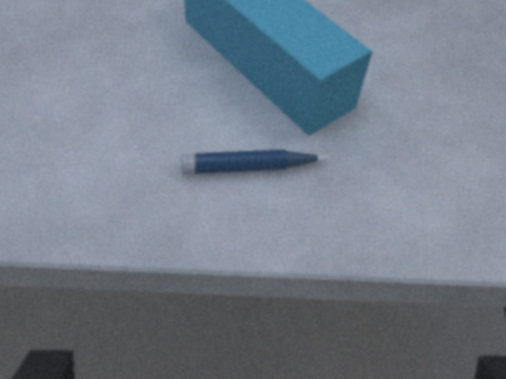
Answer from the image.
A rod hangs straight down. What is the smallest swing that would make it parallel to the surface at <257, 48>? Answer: 0 deg
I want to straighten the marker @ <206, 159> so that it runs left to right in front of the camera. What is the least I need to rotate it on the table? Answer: 5 deg
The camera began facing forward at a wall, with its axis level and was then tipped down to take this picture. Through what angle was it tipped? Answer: 55 deg
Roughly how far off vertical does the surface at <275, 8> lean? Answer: 90 deg
